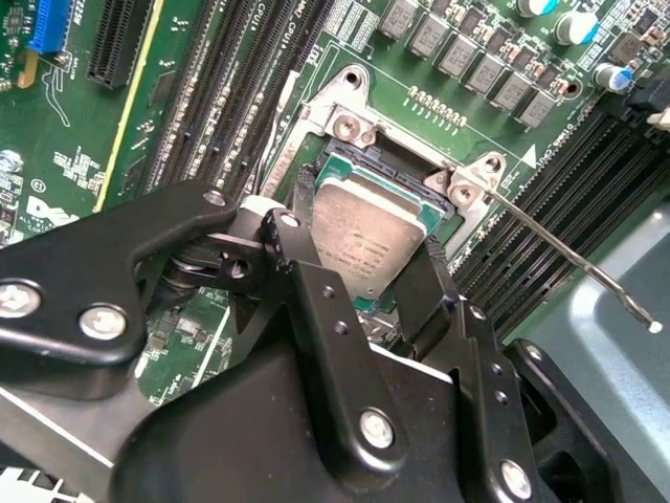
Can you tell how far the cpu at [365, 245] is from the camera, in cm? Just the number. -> 14.6
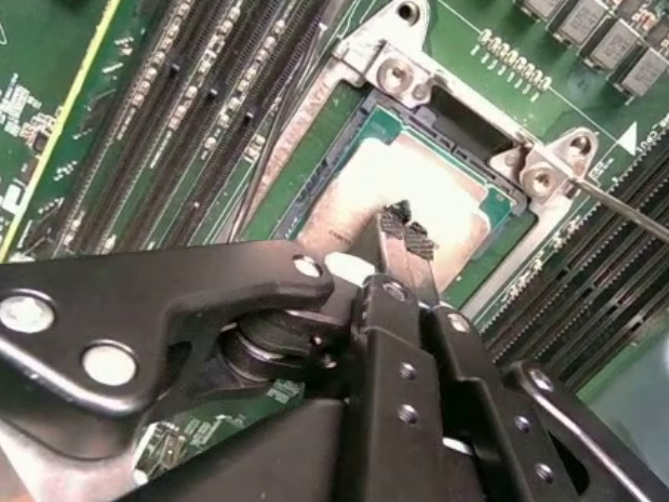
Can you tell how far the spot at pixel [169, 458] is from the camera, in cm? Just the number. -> 19.2
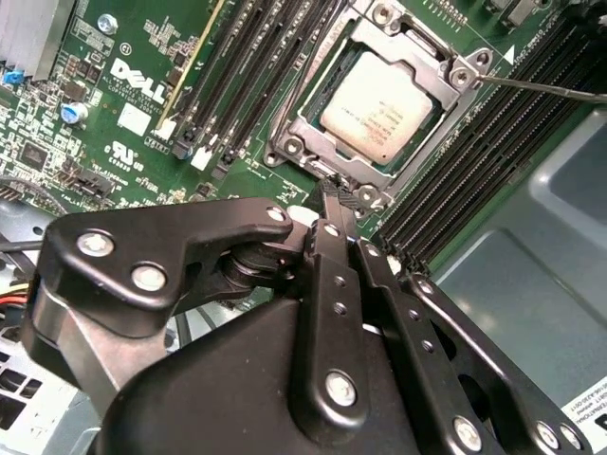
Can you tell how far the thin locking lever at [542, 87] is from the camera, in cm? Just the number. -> 13.5
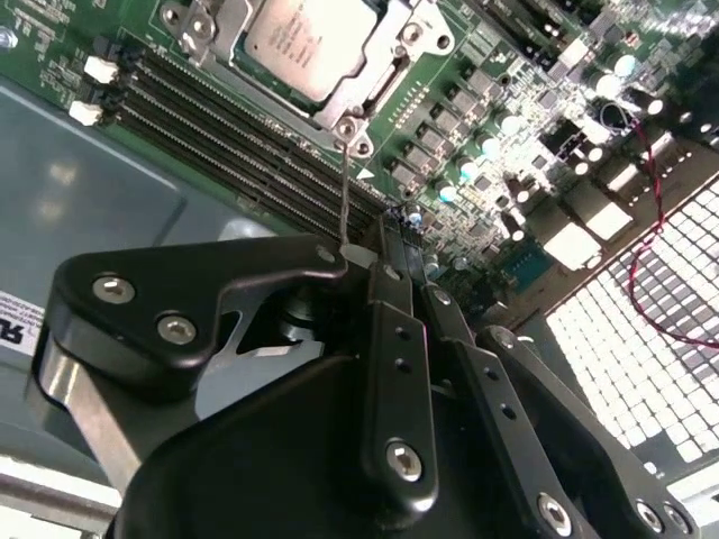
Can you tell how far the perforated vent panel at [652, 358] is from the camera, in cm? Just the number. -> 16.6
